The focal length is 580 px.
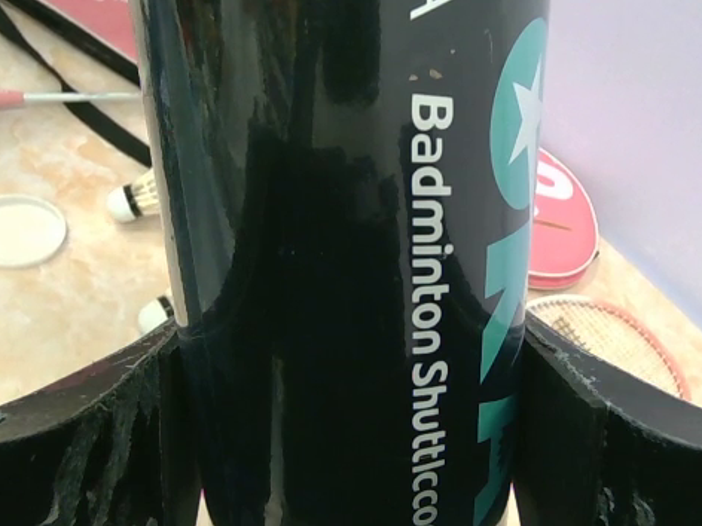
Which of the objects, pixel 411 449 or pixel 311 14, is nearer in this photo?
pixel 311 14

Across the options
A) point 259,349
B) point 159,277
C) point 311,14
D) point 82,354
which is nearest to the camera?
point 311,14

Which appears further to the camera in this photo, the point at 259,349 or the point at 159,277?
the point at 159,277

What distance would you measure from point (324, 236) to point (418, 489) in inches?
1.89

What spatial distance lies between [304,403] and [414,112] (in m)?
0.046

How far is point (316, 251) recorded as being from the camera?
8.0 cm

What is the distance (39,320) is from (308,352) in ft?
1.241

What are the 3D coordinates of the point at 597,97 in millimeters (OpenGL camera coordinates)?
(285, 192, -651)

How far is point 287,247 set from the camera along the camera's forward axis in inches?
3.18

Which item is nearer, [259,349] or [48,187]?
[259,349]

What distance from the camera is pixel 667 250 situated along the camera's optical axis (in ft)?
2.164

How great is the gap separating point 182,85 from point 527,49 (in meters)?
0.048

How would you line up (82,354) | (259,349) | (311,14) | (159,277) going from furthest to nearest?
(159,277), (82,354), (259,349), (311,14)

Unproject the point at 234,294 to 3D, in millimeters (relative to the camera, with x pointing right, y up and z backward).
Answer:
(-17, -5, -87)

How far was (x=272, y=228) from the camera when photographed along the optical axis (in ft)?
0.263

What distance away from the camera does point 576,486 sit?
8.6 centimetres

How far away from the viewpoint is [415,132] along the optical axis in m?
0.075

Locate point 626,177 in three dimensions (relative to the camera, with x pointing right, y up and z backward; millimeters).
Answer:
(323, 100, -662)

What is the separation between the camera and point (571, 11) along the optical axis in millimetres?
634

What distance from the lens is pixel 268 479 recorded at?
98 millimetres

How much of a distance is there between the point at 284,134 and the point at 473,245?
32 millimetres

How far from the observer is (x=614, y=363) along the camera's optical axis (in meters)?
0.564

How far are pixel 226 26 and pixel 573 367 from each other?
75 mm
